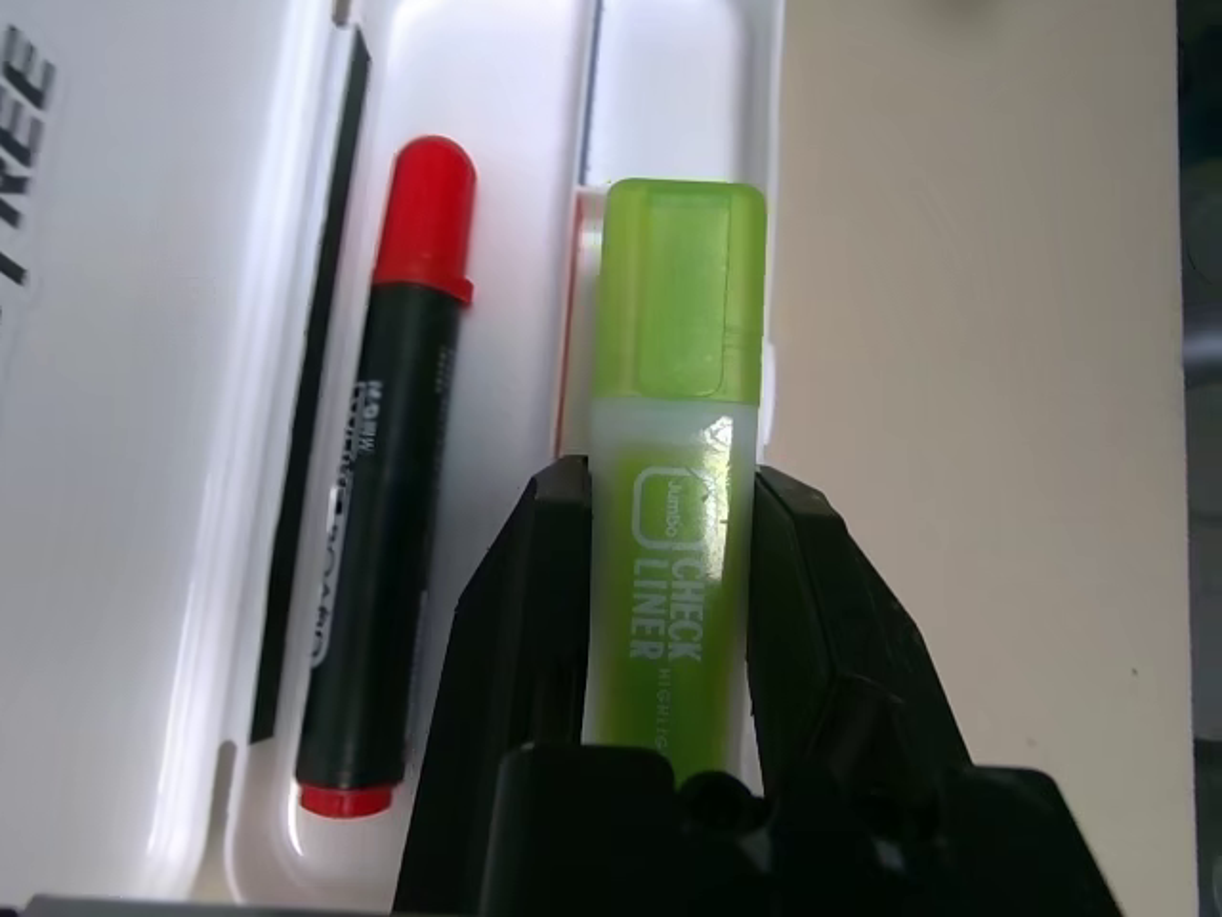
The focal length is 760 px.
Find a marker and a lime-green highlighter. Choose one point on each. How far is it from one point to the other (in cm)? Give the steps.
Marker: pixel (384, 501), depth ≈ 13.2 cm
Lime-green highlighter: pixel (680, 281), depth ≈ 11.2 cm
Offset in the image plane ≈ 6.0 cm
Depth offset = 13.2 - 11.2 = 2.0 cm
Total distance = sqrt(offset in the image plane^2 + depth offset^2) = sqrt(6.0^2 + 2.0^2) = 6.3 cm
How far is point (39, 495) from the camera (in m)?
0.100
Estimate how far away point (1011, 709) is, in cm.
13.2
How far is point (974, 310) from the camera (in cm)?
14.6
